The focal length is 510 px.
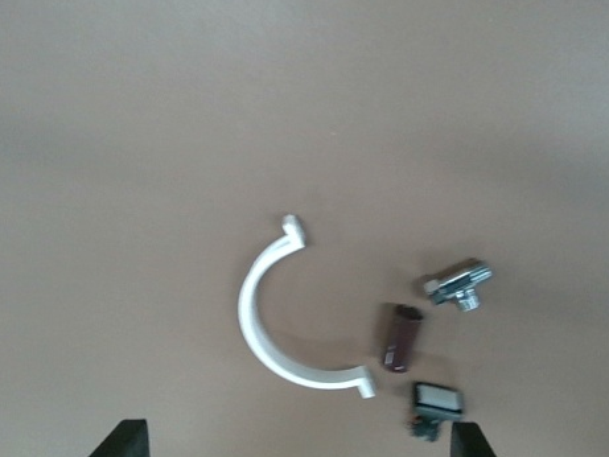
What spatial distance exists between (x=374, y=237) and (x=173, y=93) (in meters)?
0.220

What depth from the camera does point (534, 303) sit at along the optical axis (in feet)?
1.564

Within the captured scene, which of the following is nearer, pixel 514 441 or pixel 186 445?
pixel 514 441

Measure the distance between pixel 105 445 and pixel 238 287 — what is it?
379mm

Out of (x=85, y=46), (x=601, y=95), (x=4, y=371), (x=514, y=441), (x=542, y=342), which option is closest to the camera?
(x=601, y=95)

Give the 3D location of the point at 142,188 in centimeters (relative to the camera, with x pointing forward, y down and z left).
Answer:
(49.1, -3.7, 15.2)

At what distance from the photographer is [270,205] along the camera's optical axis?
480mm

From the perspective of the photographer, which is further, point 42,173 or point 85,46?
point 42,173

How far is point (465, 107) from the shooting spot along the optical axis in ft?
1.418

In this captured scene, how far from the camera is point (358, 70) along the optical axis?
435 millimetres

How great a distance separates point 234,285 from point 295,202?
0.107 metres

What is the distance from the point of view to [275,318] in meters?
0.516

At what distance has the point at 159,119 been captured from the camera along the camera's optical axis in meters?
0.469

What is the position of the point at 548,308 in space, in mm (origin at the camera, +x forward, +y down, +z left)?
(476, 77, -235)

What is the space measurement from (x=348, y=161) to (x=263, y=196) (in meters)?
0.084

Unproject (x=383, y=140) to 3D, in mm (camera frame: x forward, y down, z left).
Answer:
(450, -76, -70)

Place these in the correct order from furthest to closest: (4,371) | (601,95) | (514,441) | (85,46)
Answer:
(4,371), (514,441), (85,46), (601,95)

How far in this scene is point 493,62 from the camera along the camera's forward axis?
16.51 inches

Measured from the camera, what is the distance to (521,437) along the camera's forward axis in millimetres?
524

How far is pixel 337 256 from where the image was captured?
488 mm

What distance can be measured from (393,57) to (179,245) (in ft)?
0.860

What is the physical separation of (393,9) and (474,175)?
15.4 cm

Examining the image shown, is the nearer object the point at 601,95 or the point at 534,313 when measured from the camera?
the point at 601,95
